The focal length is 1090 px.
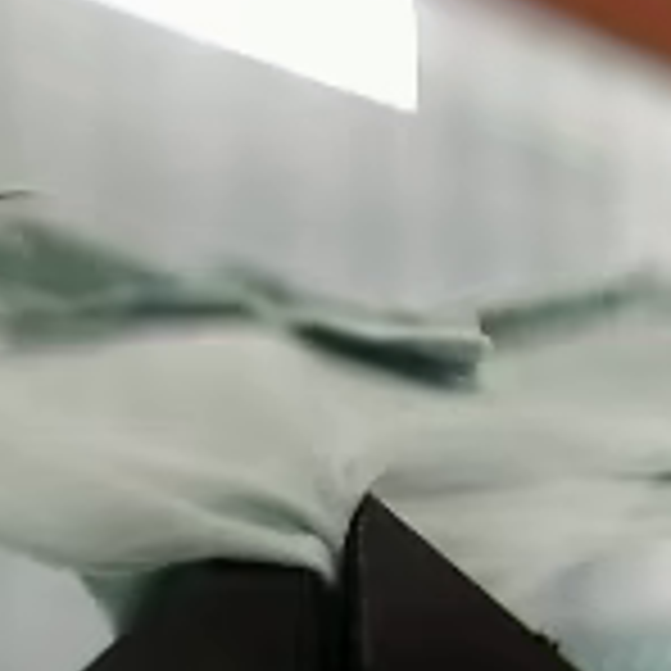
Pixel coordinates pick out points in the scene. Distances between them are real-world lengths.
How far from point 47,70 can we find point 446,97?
0.272 metres

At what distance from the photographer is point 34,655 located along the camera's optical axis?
0.461m

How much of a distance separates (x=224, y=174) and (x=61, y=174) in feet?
0.306

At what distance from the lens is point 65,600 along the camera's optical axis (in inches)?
18.83

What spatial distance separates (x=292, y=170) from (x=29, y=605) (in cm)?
27.7

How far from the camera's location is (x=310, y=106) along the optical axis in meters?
0.635

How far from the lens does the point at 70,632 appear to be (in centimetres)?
47.4

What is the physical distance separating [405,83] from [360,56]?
36mm

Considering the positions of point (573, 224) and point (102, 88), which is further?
point (573, 224)

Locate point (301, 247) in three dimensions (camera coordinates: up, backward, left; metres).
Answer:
(0.049, -0.604, 0.019)

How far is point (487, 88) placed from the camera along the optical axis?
0.732 metres

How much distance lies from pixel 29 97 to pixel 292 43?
0.175 meters

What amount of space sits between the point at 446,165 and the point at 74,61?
24.6 centimetres

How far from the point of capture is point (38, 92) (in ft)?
1.744

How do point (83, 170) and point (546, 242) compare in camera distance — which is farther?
point (546, 242)

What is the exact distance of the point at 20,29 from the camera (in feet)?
1.749

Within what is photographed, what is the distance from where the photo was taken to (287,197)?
1.993ft

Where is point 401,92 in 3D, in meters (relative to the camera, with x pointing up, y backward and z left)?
(0.151, -0.683, -0.041)

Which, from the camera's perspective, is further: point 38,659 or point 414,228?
point 414,228

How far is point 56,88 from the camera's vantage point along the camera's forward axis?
538mm

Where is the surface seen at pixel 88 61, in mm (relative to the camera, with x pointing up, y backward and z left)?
(138, -553, 124)
